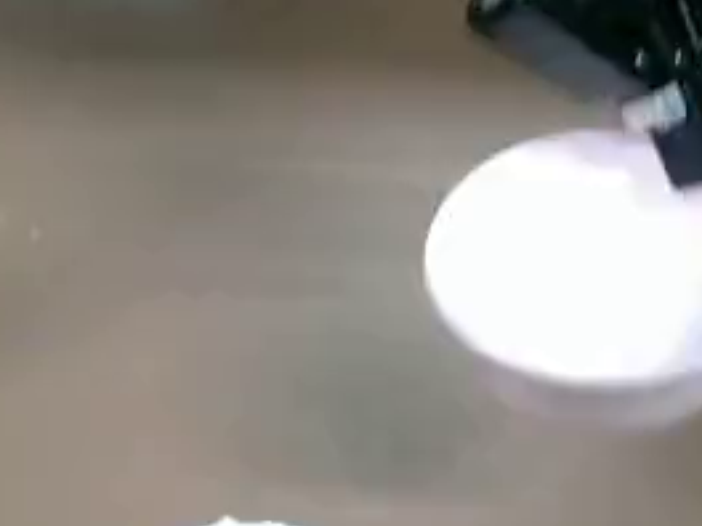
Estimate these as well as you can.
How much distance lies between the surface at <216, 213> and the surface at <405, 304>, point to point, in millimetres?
~135 mm.
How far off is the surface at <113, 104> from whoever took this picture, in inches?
~28.4 in.
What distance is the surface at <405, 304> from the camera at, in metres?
~0.597 m.
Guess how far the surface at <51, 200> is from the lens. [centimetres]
~64.0 cm.
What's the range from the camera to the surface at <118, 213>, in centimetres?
~63.7 cm.
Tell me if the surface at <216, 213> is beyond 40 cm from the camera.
Yes.
